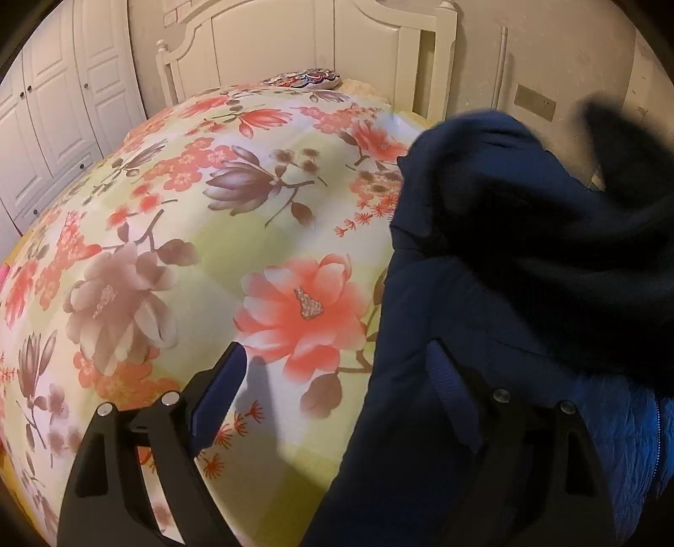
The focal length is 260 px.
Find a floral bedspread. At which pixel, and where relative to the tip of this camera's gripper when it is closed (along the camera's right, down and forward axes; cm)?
(202, 219), offset (-8.2, -7.1, 1.4)

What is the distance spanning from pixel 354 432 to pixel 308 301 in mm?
76

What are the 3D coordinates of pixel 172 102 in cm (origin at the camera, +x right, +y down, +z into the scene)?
(-99.1, -106.3, 107.8)

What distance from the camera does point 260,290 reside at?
0.484 ft

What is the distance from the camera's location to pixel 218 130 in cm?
19.4

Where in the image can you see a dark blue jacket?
(497, 303)

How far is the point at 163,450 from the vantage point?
46mm

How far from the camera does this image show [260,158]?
184 millimetres

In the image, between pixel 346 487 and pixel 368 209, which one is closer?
pixel 346 487

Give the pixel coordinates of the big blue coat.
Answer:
(527, 295)

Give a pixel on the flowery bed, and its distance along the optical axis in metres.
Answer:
(211,253), 0.139 metres

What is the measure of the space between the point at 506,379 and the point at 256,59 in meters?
1.32

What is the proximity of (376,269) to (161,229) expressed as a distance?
0.450 ft

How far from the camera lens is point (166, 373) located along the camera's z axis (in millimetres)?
105

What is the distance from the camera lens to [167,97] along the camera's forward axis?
105.1 centimetres

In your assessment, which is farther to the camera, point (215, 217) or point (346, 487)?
point (215, 217)

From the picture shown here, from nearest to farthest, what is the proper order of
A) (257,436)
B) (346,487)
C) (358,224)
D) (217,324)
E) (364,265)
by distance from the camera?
(346,487)
(257,436)
(217,324)
(364,265)
(358,224)

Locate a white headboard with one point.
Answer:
[303, 46]

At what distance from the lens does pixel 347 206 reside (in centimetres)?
20.0

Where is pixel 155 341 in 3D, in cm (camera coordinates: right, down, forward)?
(-9.2, 3.3, 10.7)

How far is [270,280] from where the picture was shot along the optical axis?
0.501 feet

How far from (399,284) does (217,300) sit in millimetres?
98
